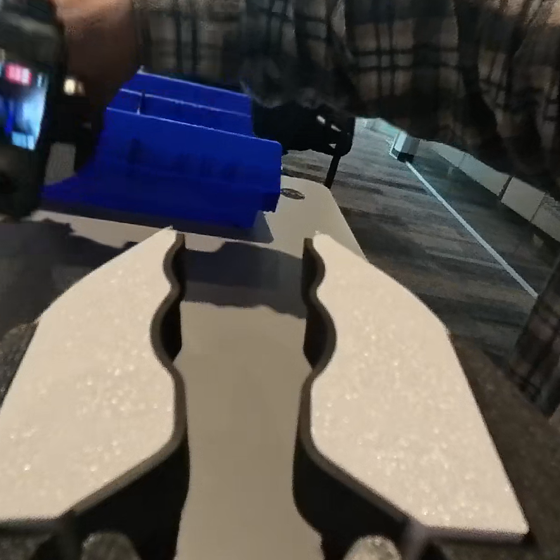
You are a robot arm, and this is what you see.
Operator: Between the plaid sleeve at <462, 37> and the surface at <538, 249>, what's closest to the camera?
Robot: The plaid sleeve at <462, 37> is closer to the camera.
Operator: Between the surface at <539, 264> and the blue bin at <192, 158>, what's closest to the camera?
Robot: The blue bin at <192, 158> is closer to the camera.
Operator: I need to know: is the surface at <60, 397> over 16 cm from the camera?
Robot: Nope
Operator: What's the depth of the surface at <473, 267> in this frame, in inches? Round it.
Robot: Approximately 105 in.
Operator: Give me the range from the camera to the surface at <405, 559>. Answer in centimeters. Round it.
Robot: It's about 7 cm away.
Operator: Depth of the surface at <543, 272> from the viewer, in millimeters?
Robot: Close to 2856 mm.
